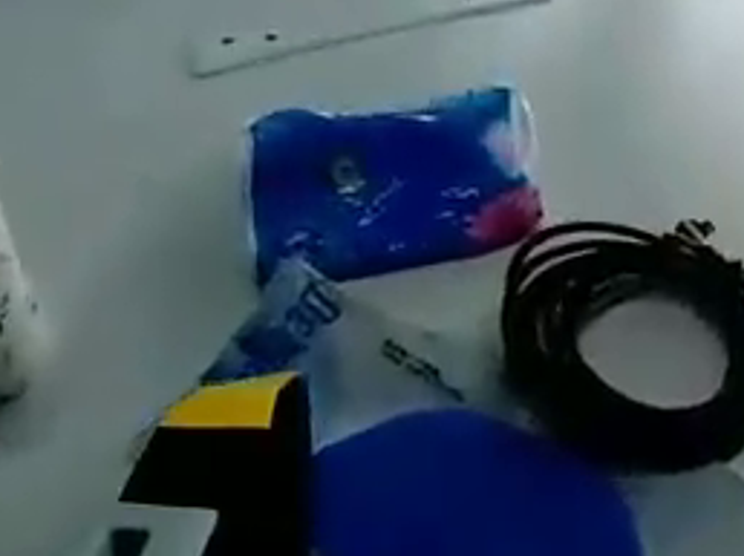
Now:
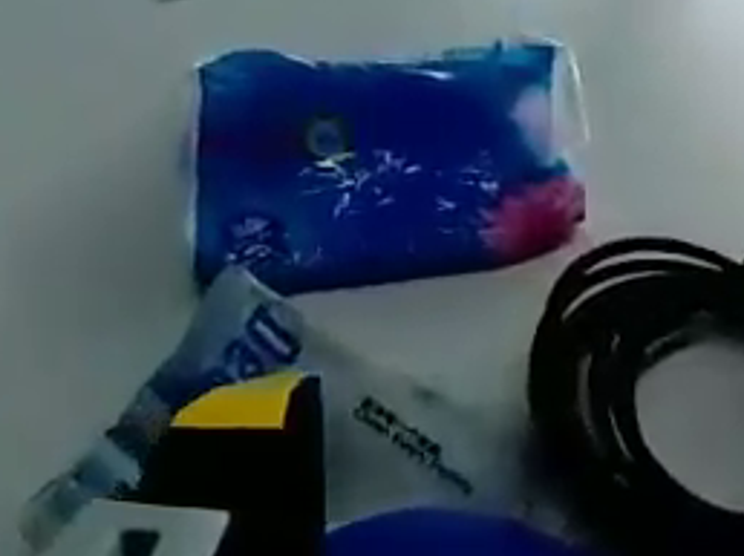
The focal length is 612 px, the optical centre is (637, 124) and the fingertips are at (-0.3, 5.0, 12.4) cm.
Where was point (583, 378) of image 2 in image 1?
[540, 327]
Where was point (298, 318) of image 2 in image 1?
[338, 292]
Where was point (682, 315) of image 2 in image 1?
[612, 277]
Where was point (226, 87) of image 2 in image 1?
[270, 138]
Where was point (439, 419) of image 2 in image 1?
[440, 351]
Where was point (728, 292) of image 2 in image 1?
[653, 259]
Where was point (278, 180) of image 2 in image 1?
[312, 203]
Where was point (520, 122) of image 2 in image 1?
[489, 148]
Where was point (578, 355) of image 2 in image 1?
[534, 312]
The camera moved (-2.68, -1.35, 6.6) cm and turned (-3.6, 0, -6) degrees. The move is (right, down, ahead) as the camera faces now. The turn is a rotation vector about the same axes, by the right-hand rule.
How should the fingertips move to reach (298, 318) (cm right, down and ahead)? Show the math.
In image 1: (338, 292)
Lens distortion: too large to triangulate
Depth by eye ~ 13.3 cm
Right of the camera ~ -8.6 cm
Down from the camera ~ 5.0 cm
Offset = (right, down, depth) - fingertips = (-8.6, 5.0, 13.3) - (-0.3, 5.0, 12.4) = (-8.3, 0.0, 0.9) cm
Between the fingers? no
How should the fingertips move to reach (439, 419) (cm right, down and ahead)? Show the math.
In image 1: (440, 351)
Lens distortion: too large to triangulate
Depth by eye ~ 13.2 cm
Right of the camera ~ -4.9 cm
Down from the camera ~ 7.2 cm
Offset = (right, down, depth) - fingertips = (-4.9, 7.2, 13.2) - (-0.3, 5.0, 12.4) = (-4.6, 2.2, 0.8) cm
Between the fingers? no
